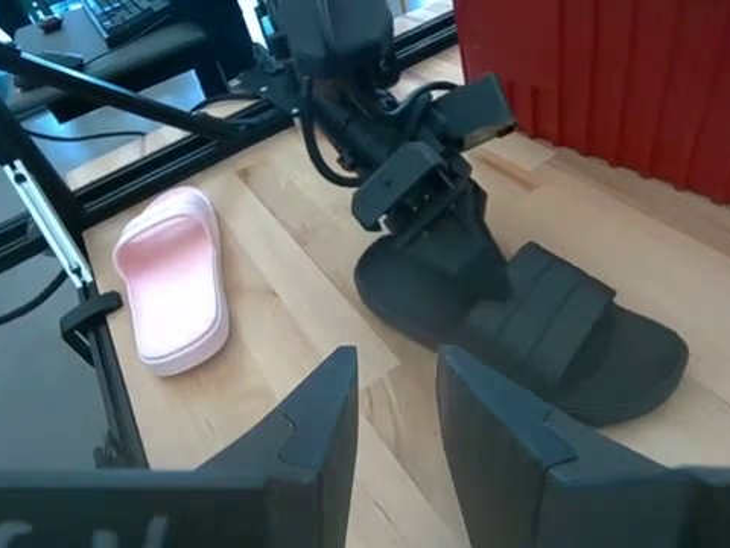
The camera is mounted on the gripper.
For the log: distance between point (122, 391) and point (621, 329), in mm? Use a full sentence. The distance of point (122, 391) from point (621, 329) is about 395mm.
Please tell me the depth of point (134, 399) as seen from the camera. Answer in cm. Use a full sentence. Point (134, 399) has a depth from the camera of 40.5cm.
